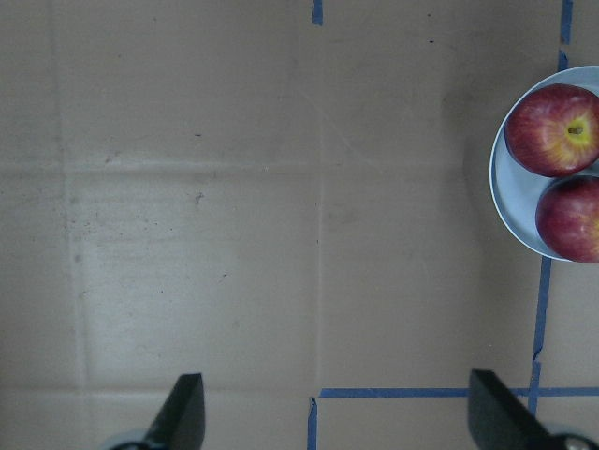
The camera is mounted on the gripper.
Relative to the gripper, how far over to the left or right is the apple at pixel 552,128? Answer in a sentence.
In the left-right direction, the apple at pixel 552,128 is displaced from the claw by 7.6 inches right.
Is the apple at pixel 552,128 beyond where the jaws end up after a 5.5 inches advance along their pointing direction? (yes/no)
yes
